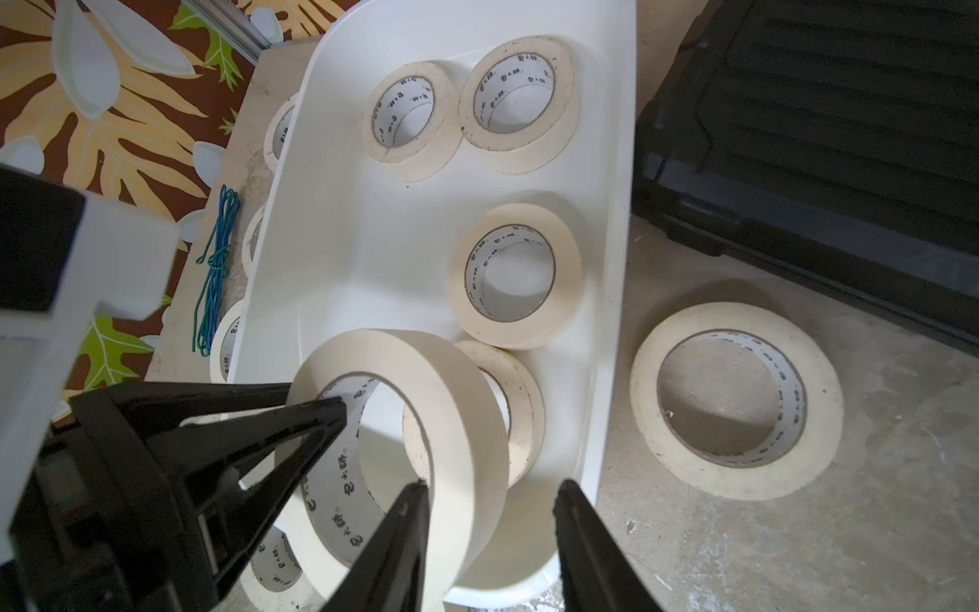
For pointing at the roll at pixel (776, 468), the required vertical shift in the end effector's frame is down.
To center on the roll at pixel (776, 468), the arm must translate right.
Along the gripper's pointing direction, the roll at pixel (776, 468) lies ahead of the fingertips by 0.080 m.
